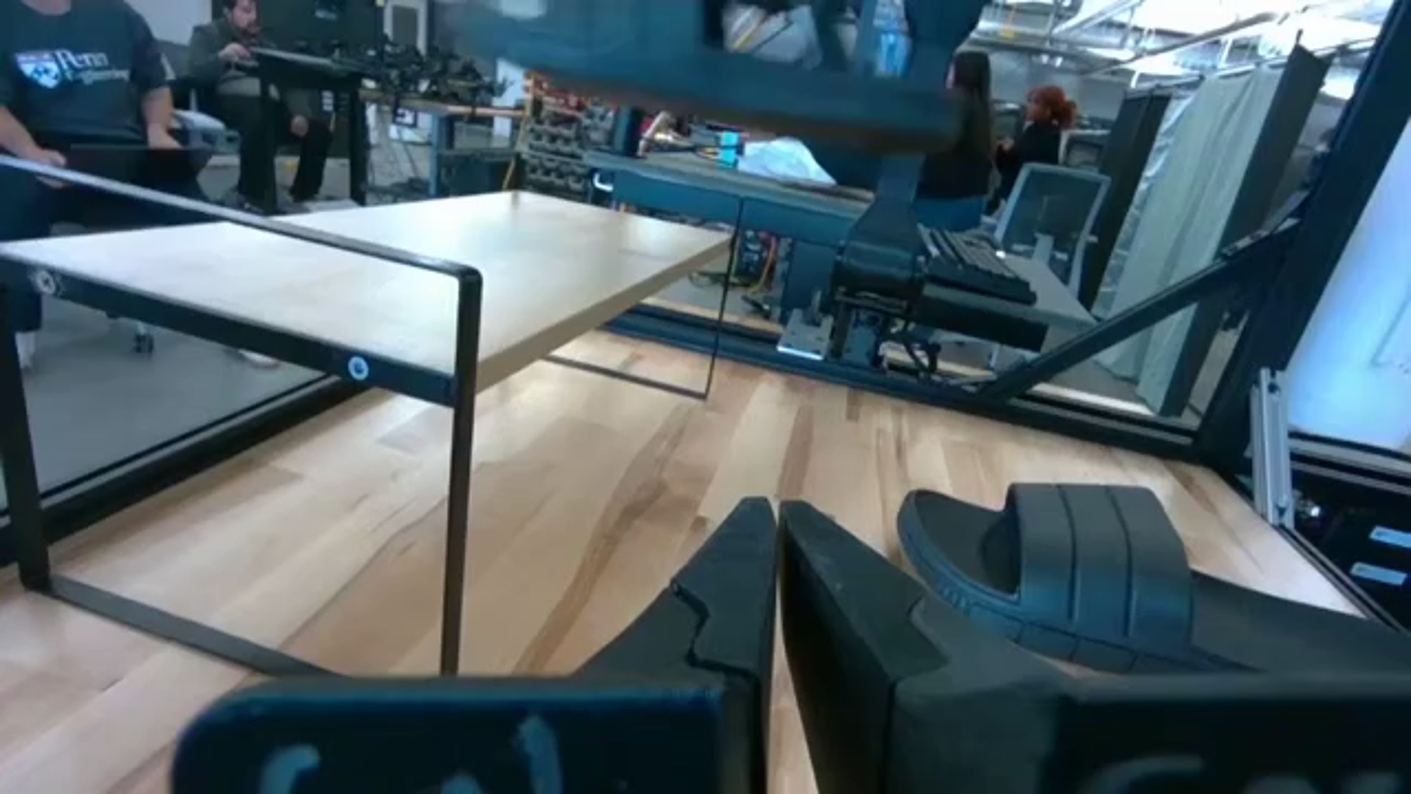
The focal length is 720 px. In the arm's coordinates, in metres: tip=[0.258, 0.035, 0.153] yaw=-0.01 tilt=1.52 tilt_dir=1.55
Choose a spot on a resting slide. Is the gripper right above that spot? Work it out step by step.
Resting slide: at (1059, 576)
Where the gripper would land: below the picture
Gap right in the picture ≈ 0.205 m
Gap up in the picture ≈ 0.225 m
Picture right, in the arm's axes = (cos(yaw), sin(yaw)) = (cos(-0.01), sin(-0.01)) = (1.000, -0.010)
Picture up, in the arm's axes = (-sin(yaw), cos(yaw)) = (0.010, 1.000)
Move = gap right × picture right + gap up × picture up = 0.205 × (1.000, -0.010) + 0.225 × (0.010, 1.000) = (0.207, 0.223) m
Target = tip + move = (0.258, 0.035) + (0.207, 0.223) = (0.465, 0.258) m
Distance to move = √(0.207² + 0.223²) = 0.304 m
Lined up (within 0.02 m)? 0.304 ≥ 0.02, so no
